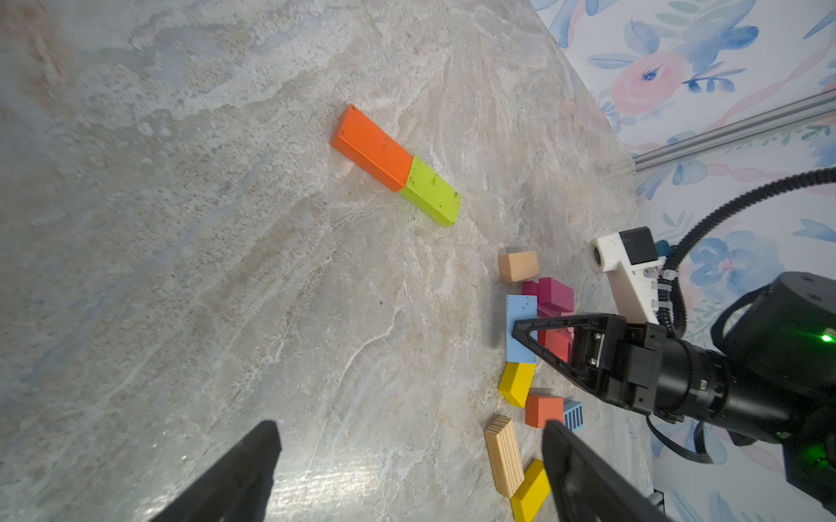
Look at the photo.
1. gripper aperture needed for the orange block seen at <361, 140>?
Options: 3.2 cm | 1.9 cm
3.2 cm
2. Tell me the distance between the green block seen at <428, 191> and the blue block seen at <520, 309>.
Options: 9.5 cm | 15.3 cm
15.3 cm
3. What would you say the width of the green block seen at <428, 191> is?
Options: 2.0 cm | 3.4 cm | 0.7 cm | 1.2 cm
3.4 cm
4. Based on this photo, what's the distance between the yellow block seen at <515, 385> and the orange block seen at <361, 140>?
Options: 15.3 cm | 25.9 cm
25.9 cm
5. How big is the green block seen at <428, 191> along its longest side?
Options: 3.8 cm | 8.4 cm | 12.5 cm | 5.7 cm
5.7 cm
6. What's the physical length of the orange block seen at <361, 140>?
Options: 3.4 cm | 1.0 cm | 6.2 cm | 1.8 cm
6.2 cm
